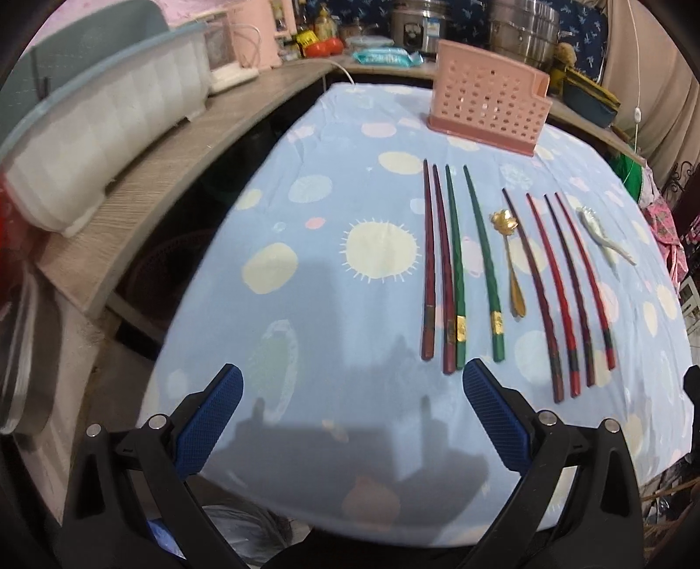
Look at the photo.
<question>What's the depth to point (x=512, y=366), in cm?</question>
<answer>16.5 centimeters</answer>
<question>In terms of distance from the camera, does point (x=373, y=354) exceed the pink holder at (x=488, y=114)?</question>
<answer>no</answer>
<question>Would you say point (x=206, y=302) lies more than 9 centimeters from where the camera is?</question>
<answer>yes</answer>
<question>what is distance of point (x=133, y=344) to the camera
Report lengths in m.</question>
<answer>0.267 meters</answer>
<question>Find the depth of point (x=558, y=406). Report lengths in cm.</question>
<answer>14.3 centimeters</answer>
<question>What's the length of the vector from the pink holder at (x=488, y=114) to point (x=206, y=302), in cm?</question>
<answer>42.0 centimeters</answer>
